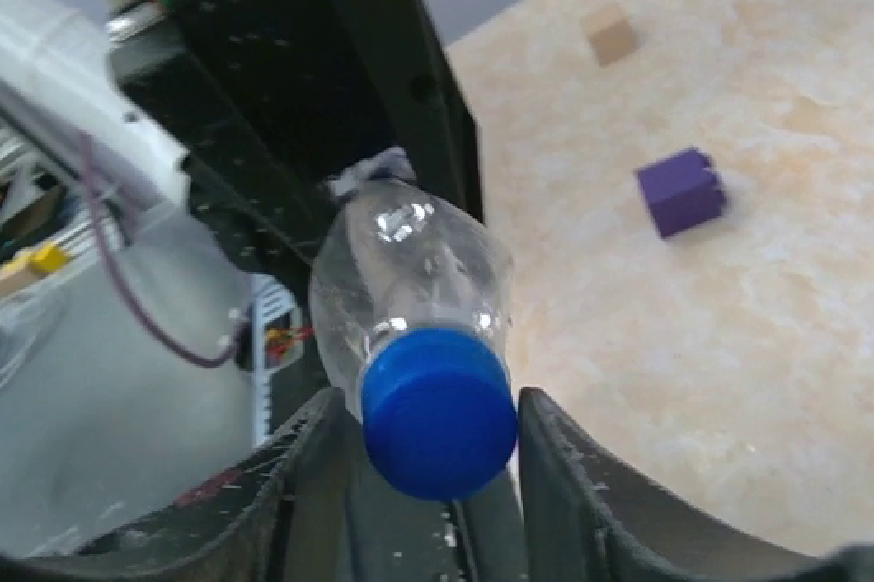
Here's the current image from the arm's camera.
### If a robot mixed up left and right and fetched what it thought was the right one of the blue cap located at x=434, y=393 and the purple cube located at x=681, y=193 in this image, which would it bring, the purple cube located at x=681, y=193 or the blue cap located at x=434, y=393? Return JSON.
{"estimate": "the blue cap"}

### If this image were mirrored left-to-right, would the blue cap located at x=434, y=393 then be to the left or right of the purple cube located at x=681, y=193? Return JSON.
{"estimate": "right"}

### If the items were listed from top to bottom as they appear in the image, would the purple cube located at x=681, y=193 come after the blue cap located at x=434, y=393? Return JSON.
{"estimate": "no"}

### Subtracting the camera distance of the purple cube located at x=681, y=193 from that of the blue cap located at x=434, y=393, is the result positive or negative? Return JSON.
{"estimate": "negative"}

